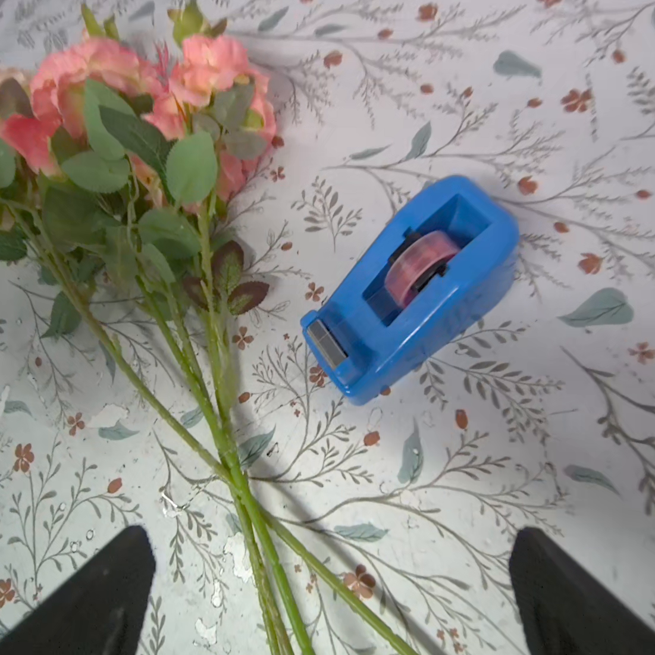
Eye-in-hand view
If a text caption were centered exactly between the tape roll and the bouquet, on which side of the caption would the bouquet be: right or left?
Answer:
left
If a person looks straight into the lens, is the tape roll on their left side relative to the bouquet?
Answer:
yes
